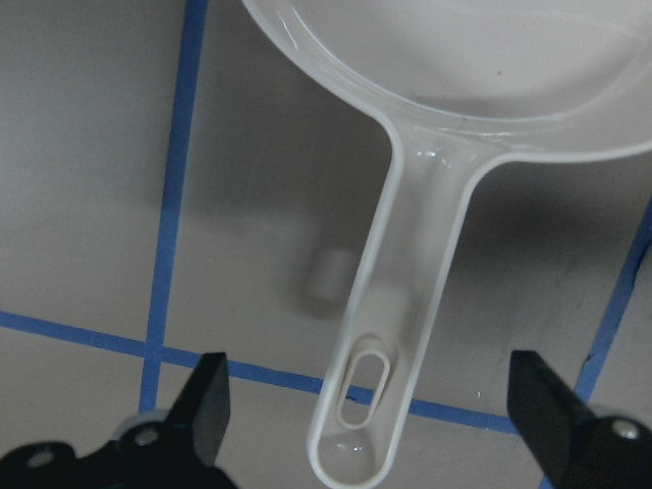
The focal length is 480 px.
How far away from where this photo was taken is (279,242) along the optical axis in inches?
9.75

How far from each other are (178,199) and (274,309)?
3.00 inches

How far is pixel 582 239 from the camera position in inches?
9.52

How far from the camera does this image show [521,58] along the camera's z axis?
0.218 metres

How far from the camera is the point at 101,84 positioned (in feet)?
0.756

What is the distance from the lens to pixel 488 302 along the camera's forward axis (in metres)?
0.252

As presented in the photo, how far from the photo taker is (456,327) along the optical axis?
0.842ft

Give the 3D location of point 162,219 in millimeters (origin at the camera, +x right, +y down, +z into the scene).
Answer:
(-89, -12, 247)

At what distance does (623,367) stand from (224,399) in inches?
8.88

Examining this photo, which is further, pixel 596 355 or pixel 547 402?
pixel 596 355

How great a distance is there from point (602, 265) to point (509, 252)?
4.8 cm

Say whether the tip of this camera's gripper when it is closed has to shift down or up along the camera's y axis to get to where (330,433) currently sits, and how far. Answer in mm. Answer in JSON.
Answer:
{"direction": "down", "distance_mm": 31}

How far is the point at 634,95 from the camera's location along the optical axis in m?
0.213

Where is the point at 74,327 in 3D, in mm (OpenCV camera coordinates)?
(-145, 47, 265)

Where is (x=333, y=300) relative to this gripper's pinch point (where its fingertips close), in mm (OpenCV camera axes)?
(-12, -8, 96)

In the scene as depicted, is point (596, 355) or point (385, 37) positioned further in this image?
point (596, 355)

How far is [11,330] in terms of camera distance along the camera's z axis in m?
0.267

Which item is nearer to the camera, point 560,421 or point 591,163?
point 560,421

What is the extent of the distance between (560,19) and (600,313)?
14.8 centimetres

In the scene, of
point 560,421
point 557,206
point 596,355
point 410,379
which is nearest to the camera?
point 560,421

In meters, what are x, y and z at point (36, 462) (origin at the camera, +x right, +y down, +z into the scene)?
(-0.055, 0.041, 0.088)

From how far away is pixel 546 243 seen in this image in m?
0.243

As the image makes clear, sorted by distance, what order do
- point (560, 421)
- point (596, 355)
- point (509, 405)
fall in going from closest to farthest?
point (560, 421)
point (509, 405)
point (596, 355)

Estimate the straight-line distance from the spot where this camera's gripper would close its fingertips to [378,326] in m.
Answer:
0.038

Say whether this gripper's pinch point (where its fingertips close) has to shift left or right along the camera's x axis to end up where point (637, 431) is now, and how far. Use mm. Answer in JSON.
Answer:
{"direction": "right", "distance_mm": 50}

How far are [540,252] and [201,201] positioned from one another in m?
0.176

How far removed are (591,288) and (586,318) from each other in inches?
0.66
